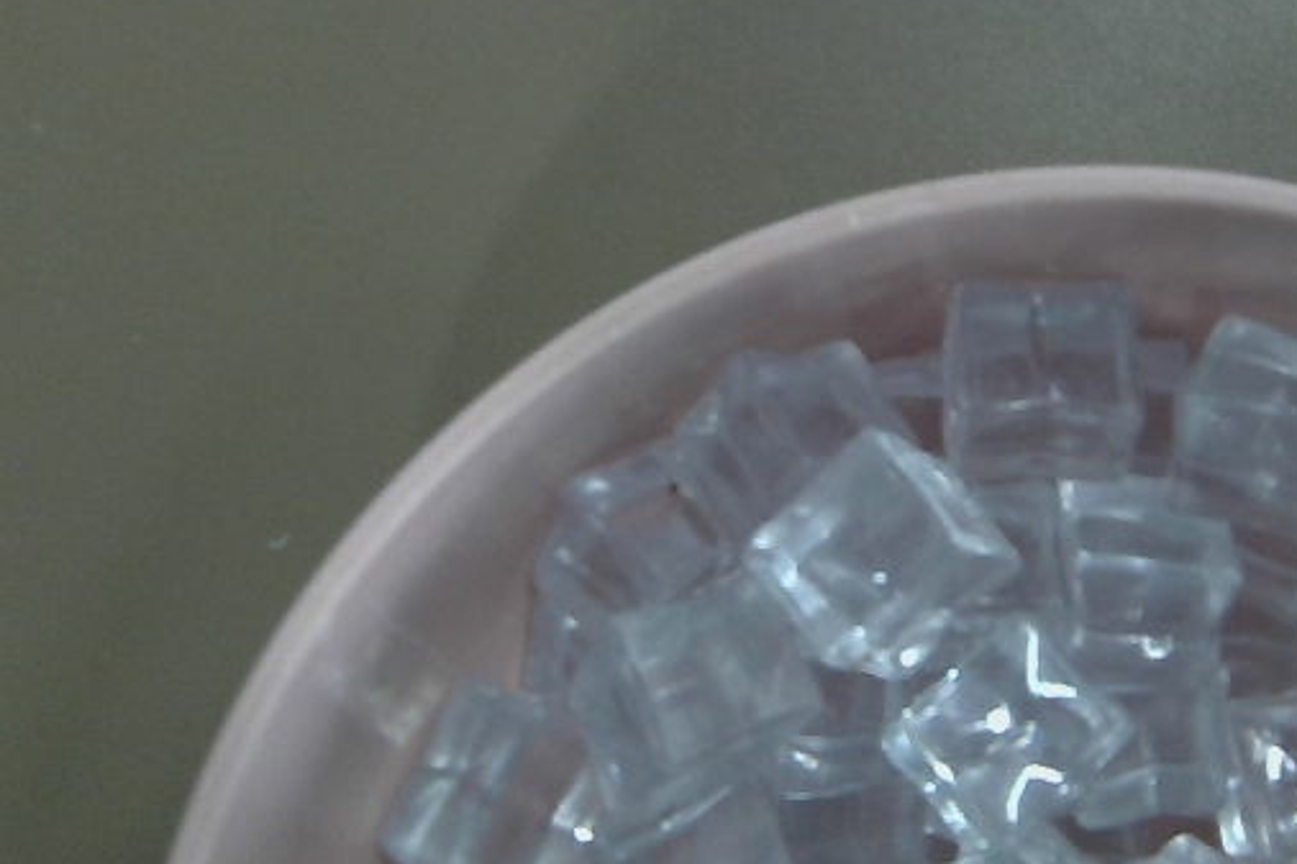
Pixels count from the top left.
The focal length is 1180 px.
Query: I'm curious how wide the ice located at column 885, row 542 is. [metres] Reply in plain English.
Result: The ice located at column 885, row 542 measures 0.027 meters across.
Query: What's the depth of the ice located at column 885, row 542 in this frame? [metres] Reply in plain English.
Result: The ice located at column 885, row 542 is at a depth of 0.147 meters.
